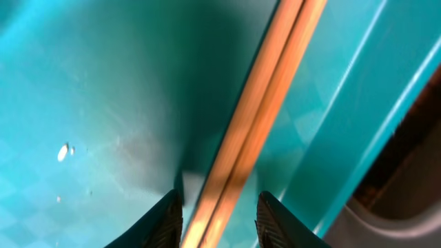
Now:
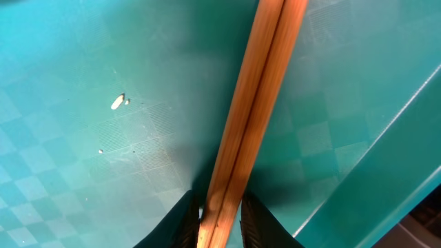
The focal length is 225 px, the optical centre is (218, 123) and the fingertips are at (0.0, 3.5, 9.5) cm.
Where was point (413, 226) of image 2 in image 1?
[357, 208]
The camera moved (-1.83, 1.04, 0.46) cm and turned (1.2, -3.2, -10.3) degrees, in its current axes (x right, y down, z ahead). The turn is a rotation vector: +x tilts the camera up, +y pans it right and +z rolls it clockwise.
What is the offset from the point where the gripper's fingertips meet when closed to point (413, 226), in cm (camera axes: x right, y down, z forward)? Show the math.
Same point in image 1: (357, 208)
Lens distortion: small
Without the rotation = (357, 208) rotated by (-1.2, 3.2, 10.3) degrees = (357, 242)
Parallax in x = 357 - 413 = -56 px
Pixels from centre = 357 - 218 = 139 px
Depth = (focal length * move right - pixels from centre * move ahead) / parallax = (225 * (-1.83) - 139 * 0.46) / (-56) = (-411.75 - 63.94) / (-56) = -475.69 / (-56) = 8.5 cm
Right of the camera ~ 7.5 cm
Down from the camera ~ 4.0 cm
Offset = (right, down, depth) - fingertips = (7.5, 4.0, 8.5) - (0.0, 3.5, 9.5) = (7.5, 0.5, -1.0) cm
Between the fingers? no
